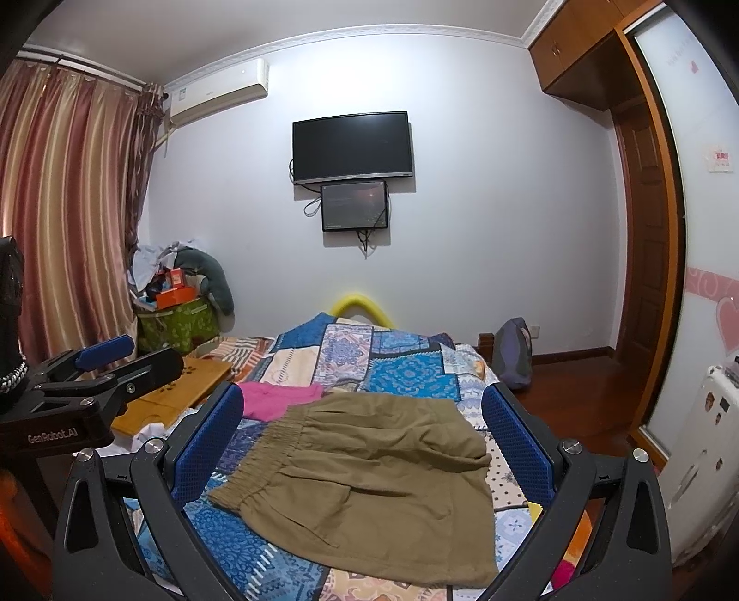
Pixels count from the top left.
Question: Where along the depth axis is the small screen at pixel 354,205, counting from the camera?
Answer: 62.6 inches

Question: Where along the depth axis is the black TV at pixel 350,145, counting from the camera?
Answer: 59.3 inches

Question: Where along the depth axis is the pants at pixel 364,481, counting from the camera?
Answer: 13.6 inches

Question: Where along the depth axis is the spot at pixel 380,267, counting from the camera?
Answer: 68.5 inches

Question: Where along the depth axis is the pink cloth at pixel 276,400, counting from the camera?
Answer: 28.0 inches

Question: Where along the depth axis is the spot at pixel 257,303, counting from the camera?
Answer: 73.4 inches

